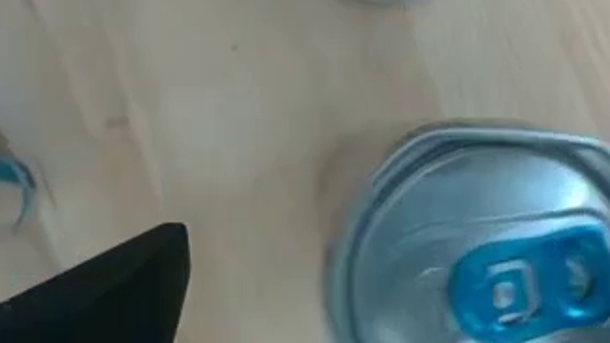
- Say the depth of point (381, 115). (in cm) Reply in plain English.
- Measured from the camera, point (381, 115) is 22.0 centimetres away.
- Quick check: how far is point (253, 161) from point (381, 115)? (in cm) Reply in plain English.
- Point (253, 161) and point (381, 115) are 4.9 centimetres apart.
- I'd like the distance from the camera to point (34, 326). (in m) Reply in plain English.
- Seen from the camera, point (34, 326) lies at a depth of 0.072 metres.
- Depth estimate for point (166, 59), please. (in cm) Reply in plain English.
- Point (166, 59) is at a depth of 22.2 centimetres.
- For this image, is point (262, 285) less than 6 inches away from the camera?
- No.
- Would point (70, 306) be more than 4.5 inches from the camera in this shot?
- No.
